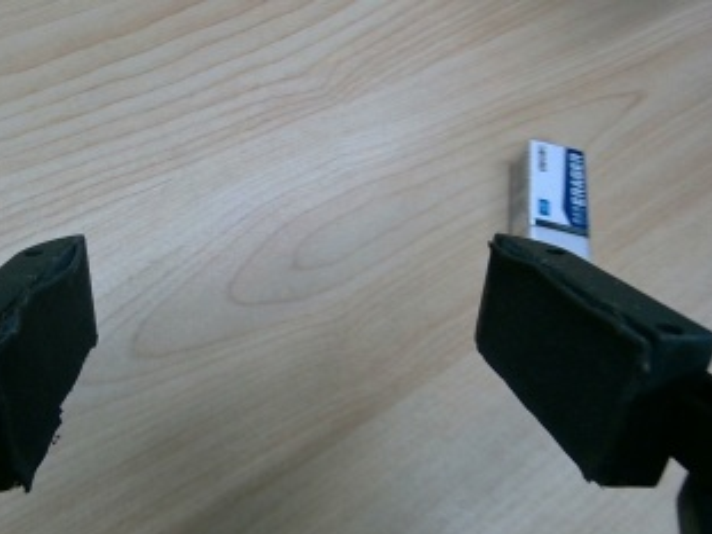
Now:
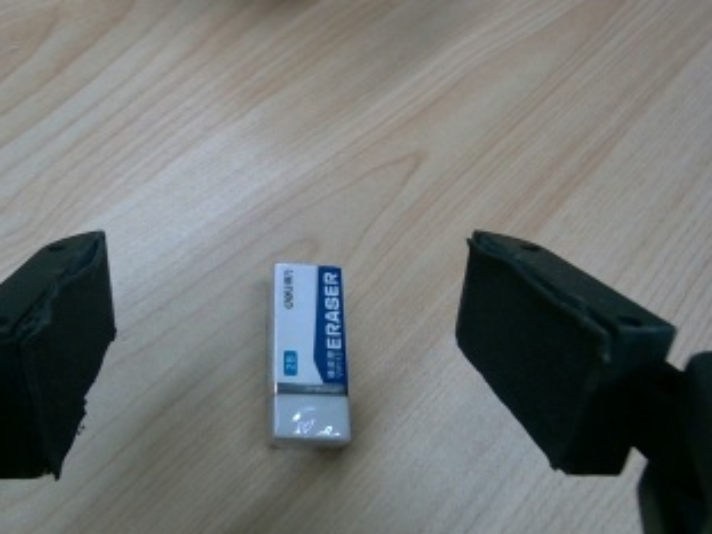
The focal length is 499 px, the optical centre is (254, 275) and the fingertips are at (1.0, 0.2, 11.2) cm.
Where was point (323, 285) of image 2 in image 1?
[570, 162]
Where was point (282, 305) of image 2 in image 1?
[538, 169]
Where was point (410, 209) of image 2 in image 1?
[631, 132]
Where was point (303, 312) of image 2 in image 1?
[555, 176]
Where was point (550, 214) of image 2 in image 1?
out of view
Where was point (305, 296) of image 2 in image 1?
[556, 165]
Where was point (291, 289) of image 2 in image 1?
[545, 159]
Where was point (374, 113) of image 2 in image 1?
[603, 55]
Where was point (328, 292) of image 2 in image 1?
[574, 167]
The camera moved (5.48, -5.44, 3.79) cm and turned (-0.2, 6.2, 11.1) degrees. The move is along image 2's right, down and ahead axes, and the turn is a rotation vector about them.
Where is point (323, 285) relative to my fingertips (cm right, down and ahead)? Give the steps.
In image 1: (570, 162)
Lens distortion: small
Corrected for the turn = (570, 162) rotated by (0.2, -6.2, -11.1) degrees = (474, 116)
Parallax in y = 116 - 285 = -169 px
Pixels from centre = 116 - 275 = -159 px
Depth = (focal length × move down - pixels from centre × move ahead) / parallax = (499 × (-5.44) - (-159) × 3.79) / (-169) = (-2714.56 - (-602.61)) / (-169) = -2111.95 / (-169) = 12.5 cm
Right of the camera = (x - centre x) × depth / focal length = (323 - 254) × 12.5 / 499 = 1.7 cm
Down from the camera = (y - centre y) × depth / focal length = (285 - 275) × 12.5 / 499 = 0.3 cm
From the fingertips = (right, down, depth) - fingertips = (1.7, 0.3, 12.5) - (1.0, 0.2, 11.2) = (0.7, 0.1, 1.3) cm
Between the fingers? maybe
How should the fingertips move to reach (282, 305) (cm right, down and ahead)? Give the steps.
In image 1: (538, 169)
Lens distortion: small
Corrected for the turn = (538, 169) rotated by (0.2, -6.2, -11.1) degrees = (447, 128)
Parallax in y = 128 - 305 = -177 px
Pixels from centre = 128 - 275 = -147 px
Depth = (focal length × move down - pixels from centre × move ahead) / parallax = (499 × (-5.44) - (-147) × 3.79) / (-177) = (-2714.56 - (-557.13)) / (-177) = -2157.43 / (-177) = 12.2 cm
Right of the camera = (x - centre x) × depth / focal length = (282 - 254) × 12.2 / 499 = 0.7 cm
Down from the camera = (y - centre y) × depth / focal length = (305 - 275) × 12.2 / 499 = 0.7 cm
From the fingertips = (right, down, depth) - fingertips = (0.7, 0.7, 12.2) - (1.0, 0.2, 11.2) = (-0.3, 0.5, 1.0) cm
Between the fingers? maybe
